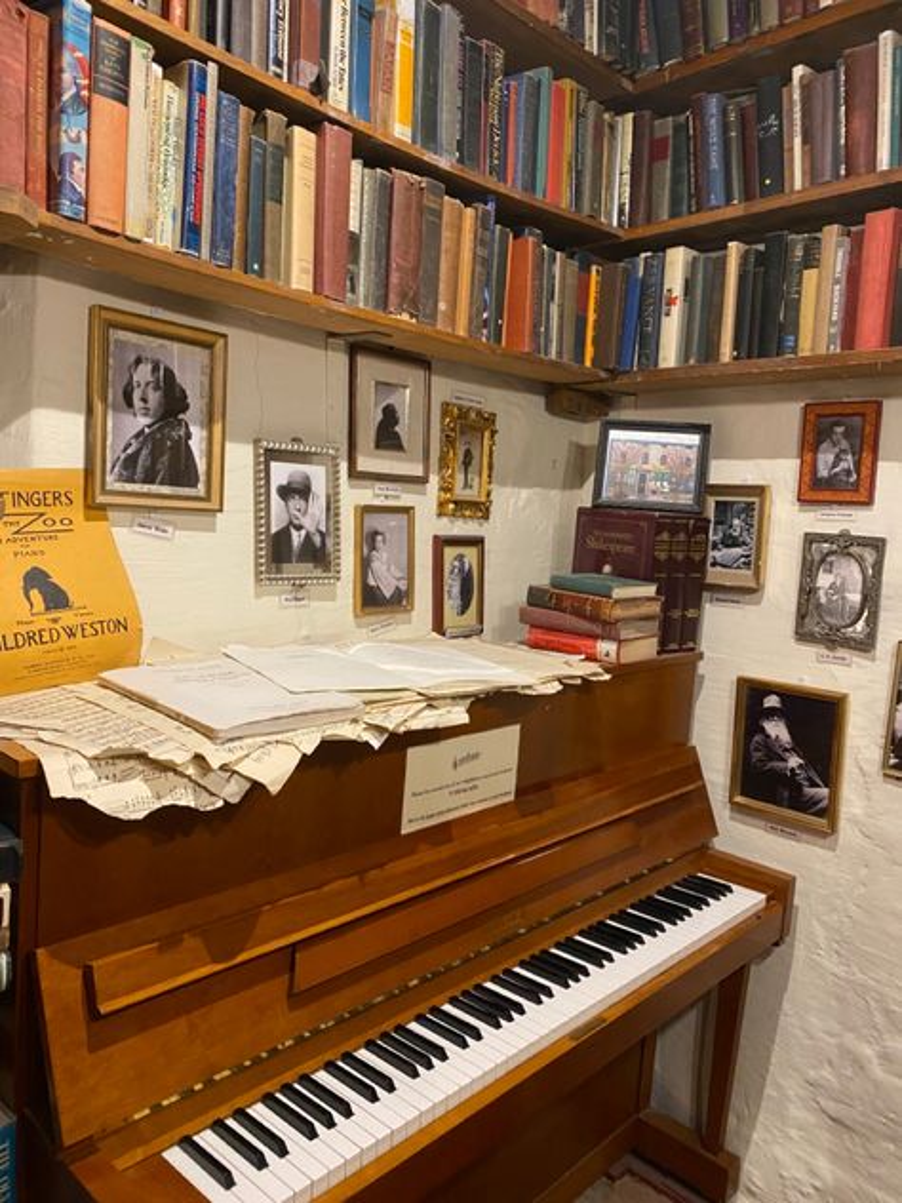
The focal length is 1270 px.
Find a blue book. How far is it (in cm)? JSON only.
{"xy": [225, 179], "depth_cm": 153.5}
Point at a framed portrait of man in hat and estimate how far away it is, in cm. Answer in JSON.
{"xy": [297, 512], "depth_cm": 178.1}
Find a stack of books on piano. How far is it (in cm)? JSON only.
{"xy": [594, 617], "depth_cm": 190.0}
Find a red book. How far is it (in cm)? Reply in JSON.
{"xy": [332, 212], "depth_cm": 162.8}
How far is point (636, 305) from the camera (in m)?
2.01
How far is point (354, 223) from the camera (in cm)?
167.1
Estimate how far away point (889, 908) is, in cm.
191.9
